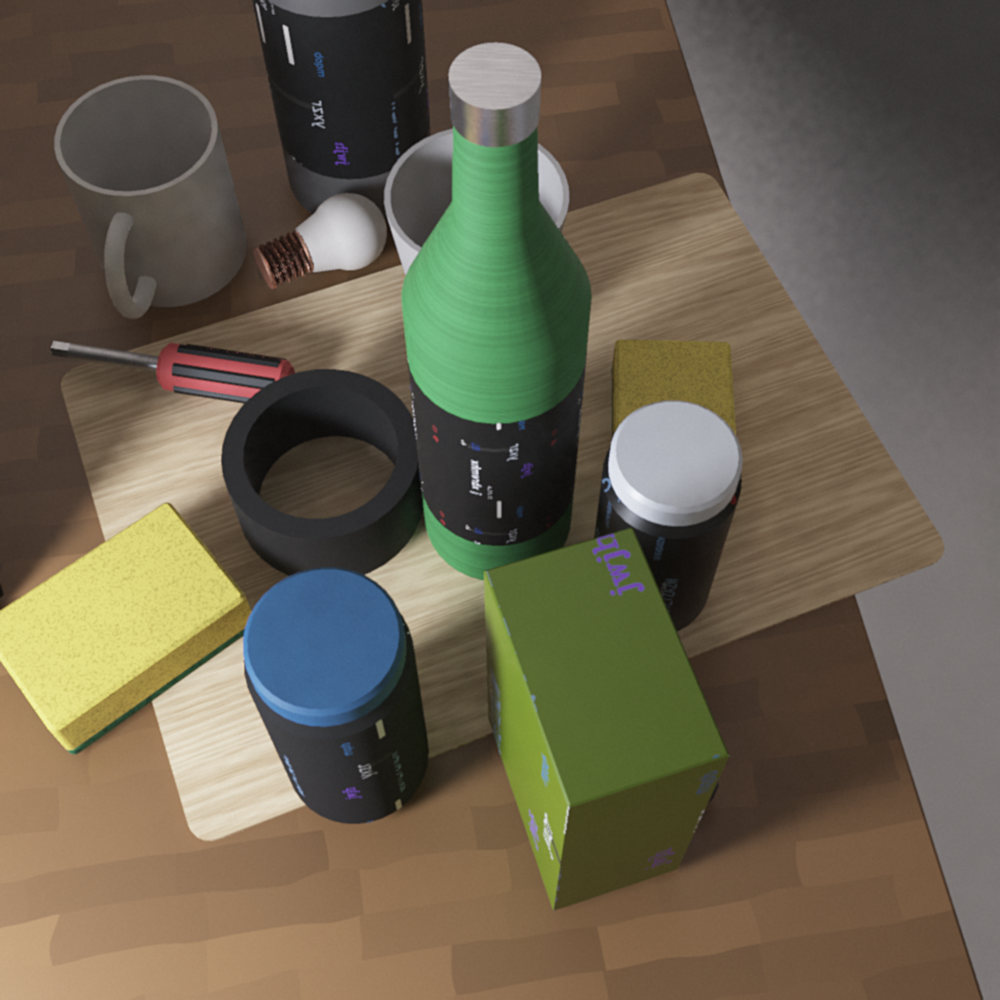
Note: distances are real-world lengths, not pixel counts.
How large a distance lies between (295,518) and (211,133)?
8.57 inches

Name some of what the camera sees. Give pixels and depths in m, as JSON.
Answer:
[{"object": "bottle", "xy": [496, 332], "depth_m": 0.509}]

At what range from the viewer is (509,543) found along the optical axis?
646 millimetres

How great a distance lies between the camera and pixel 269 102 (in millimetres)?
847

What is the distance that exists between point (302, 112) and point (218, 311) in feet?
0.401

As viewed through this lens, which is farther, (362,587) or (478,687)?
(478,687)

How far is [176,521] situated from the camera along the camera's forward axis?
659 millimetres

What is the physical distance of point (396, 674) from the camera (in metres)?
0.511

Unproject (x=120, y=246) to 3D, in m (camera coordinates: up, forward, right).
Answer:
(0.130, 0.692, -0.195)

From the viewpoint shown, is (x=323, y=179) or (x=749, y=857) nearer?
(x=749, y=857)

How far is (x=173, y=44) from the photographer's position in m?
0.872

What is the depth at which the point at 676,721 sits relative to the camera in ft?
1.560

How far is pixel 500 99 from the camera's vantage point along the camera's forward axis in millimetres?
432

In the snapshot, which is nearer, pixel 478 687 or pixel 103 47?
pixel 478 687

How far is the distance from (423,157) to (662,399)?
17.5 cm

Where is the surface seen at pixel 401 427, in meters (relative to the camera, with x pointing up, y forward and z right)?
(0.036, 0.671, -0.049)

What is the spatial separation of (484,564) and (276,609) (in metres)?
0.168

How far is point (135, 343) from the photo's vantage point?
0.757 m
